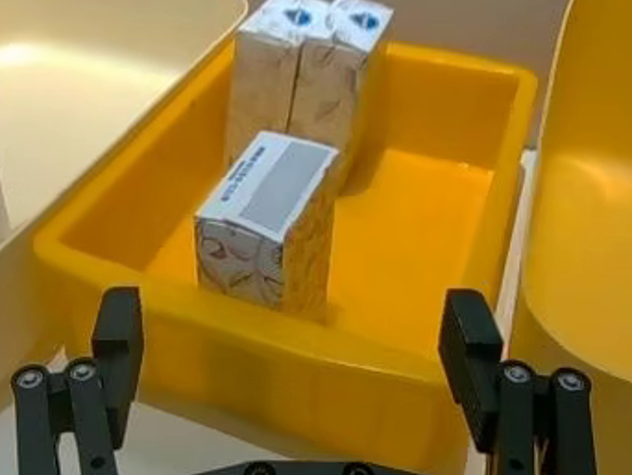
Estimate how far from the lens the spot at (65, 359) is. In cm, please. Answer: 34.0
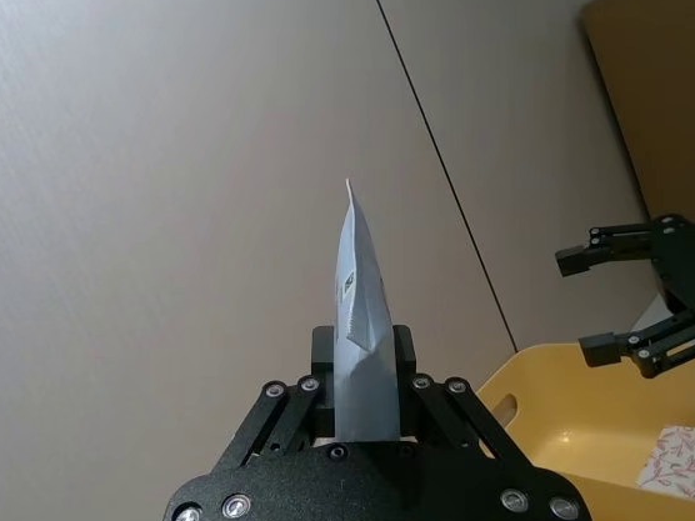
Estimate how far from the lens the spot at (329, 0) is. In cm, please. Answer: 51.1
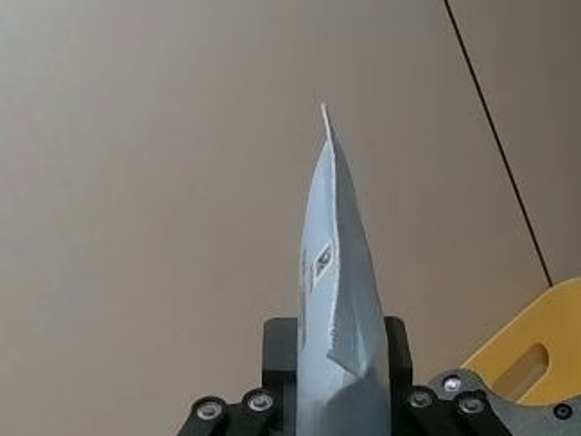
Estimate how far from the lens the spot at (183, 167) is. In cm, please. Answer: 44.1
